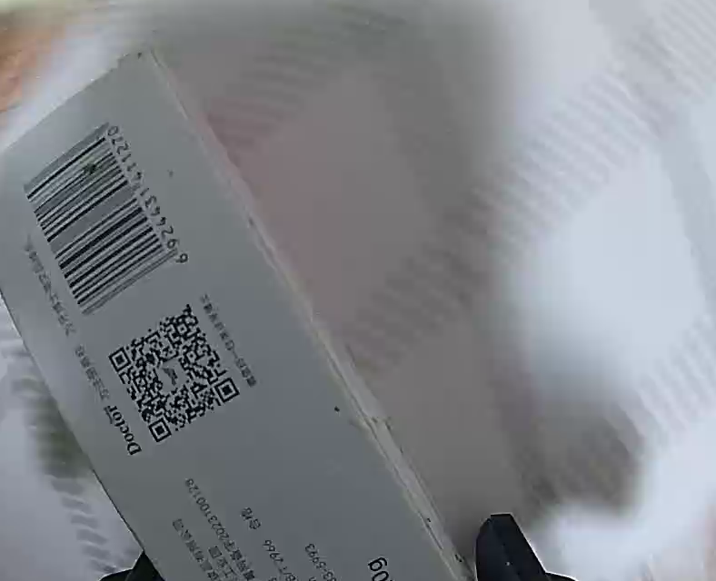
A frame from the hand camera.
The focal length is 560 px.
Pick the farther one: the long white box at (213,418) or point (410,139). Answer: point (410,139)
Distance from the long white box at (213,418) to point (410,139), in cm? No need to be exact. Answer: 7 centimeters
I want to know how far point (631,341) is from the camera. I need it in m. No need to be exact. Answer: 0.11 meters
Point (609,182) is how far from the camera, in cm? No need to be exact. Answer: 11 centimeters
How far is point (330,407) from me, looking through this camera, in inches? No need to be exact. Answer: 3 inches
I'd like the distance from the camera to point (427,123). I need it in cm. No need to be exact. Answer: 11 centimeters
